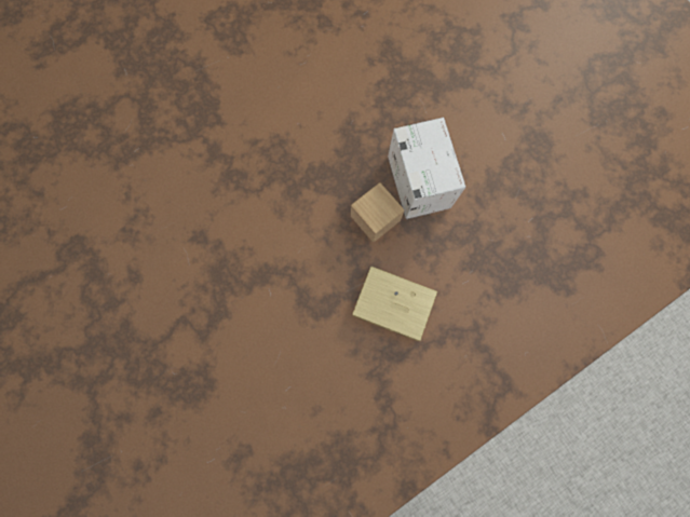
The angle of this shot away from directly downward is 12 degrees.
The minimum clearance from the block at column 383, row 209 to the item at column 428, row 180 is 0.8 centimeters.
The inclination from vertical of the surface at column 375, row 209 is 90 degrees.
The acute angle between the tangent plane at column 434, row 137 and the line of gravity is 90 degrees.
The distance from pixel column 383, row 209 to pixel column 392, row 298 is 10.5 centimeters.
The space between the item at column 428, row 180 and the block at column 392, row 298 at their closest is 7.7 centimeters.
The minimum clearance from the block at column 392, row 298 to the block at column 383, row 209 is 3.5 centimeters.
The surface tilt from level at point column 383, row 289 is 0 degrees.
